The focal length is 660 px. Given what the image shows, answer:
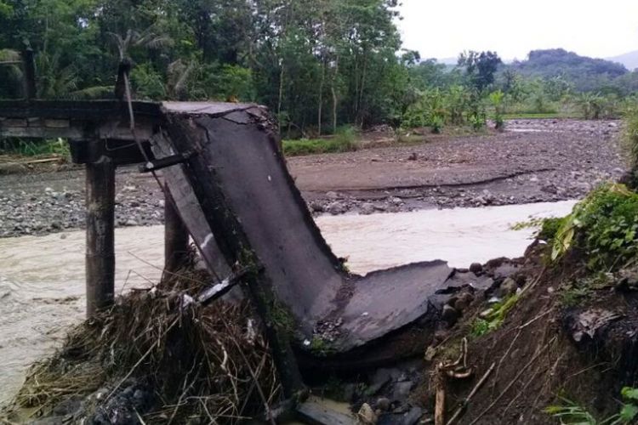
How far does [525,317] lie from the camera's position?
4316 mm

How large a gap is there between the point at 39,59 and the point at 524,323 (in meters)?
22.8

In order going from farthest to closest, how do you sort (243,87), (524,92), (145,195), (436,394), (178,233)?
(524,92)
(243,87)
(145,195)
(178,233)
(436,394)

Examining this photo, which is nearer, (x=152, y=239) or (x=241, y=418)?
(x=241, y=418)

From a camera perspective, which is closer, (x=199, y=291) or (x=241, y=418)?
(x=241, y=418)

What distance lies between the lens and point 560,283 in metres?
4.19

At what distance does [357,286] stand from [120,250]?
732 centimetres

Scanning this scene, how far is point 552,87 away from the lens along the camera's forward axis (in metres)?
58.5

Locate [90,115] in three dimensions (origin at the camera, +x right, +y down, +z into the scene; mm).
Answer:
(-1964, -838, 5715)

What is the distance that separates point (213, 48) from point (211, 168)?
25.9 meters

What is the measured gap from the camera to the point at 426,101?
35.3 metres

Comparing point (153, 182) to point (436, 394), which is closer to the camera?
point (436, 394)

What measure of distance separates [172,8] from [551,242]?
86.5 feet

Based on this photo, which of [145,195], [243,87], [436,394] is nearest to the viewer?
[436,394]

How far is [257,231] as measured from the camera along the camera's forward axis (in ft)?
19.1

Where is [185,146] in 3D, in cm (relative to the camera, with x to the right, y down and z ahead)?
(-111, -55, 556)

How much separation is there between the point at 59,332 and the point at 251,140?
3.70 meters

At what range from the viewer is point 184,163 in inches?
217

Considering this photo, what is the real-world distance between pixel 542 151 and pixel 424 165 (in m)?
6.04

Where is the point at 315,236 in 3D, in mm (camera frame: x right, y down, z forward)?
(-38, 242, 6637)

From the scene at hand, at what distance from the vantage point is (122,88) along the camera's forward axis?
5.48 metres

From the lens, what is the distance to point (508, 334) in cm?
434

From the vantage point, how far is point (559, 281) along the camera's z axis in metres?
4.24
